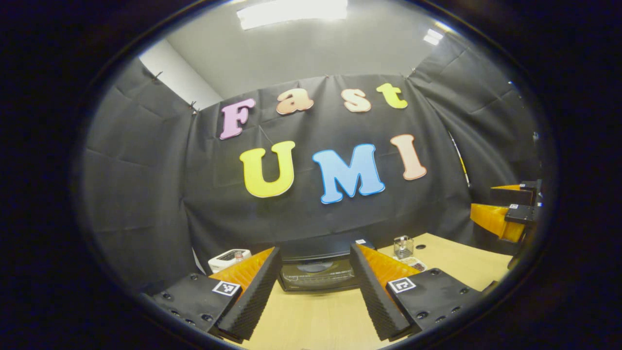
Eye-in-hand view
Input: Which is at less depth: the surface at x=256, y=110 or the small black oven seen at x=318, y=272?
Output: The small black oven seen at x=318, y=272.
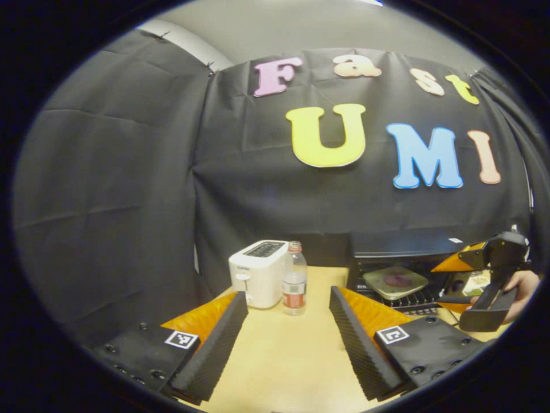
Input: Which is at less depth: the surface at x=351, y=177 or the small plastic bottle seen at x=294, y=278?
Output: The small plastic bottle seen at x=294, y=278.
